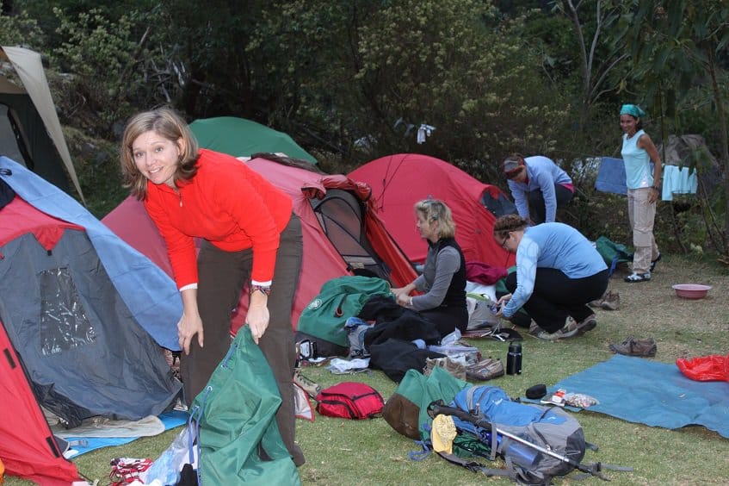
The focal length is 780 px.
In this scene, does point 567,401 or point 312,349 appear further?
point 312,349

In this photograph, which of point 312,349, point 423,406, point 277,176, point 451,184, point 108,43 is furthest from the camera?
point 108,43

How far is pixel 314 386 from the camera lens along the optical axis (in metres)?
4.60

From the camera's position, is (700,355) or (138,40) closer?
(700,355)

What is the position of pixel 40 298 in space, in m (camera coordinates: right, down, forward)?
(-1.75, 0.30, 4.20)

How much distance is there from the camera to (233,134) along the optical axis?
10.5 metres

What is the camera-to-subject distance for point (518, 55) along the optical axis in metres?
11.6

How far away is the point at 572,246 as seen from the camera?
19.3 ft

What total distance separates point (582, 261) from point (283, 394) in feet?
10.8

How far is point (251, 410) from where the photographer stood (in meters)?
3.02

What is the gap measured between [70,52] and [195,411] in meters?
11.6

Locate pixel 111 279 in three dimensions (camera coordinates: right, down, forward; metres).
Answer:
(-1.41, 0.20, 4.31)

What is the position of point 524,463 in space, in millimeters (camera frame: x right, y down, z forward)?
(710, 975, 3441)

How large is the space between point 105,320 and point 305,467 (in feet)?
4.99

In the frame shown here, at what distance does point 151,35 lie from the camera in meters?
13.1

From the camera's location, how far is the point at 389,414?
3.96m

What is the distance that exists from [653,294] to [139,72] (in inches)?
401

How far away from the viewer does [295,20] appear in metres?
11.3

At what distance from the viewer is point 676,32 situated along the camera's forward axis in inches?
287

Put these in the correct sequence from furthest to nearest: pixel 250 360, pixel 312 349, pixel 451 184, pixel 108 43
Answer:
pixel 108 43, pixel 451 184, pixel 312 349, pixel 250 360

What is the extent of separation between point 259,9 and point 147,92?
3.66m

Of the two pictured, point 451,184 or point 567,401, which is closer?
point 567,401

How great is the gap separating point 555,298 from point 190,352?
11.1 ft
